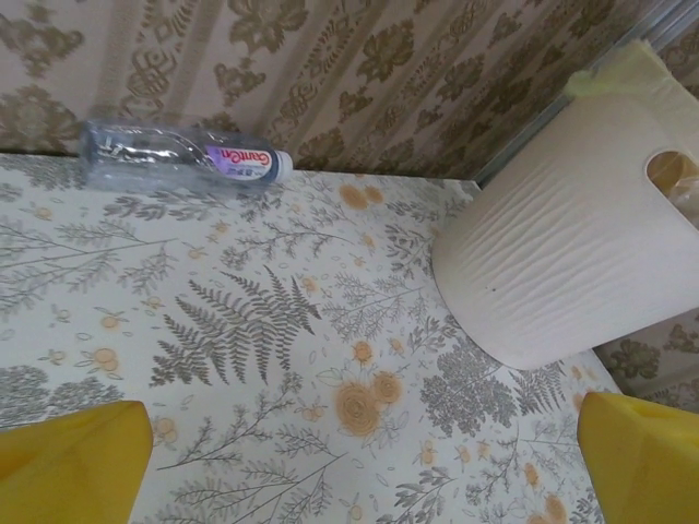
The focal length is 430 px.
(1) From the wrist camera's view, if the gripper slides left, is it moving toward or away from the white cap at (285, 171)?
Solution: toward
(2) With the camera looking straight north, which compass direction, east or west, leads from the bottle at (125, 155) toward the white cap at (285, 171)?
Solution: east
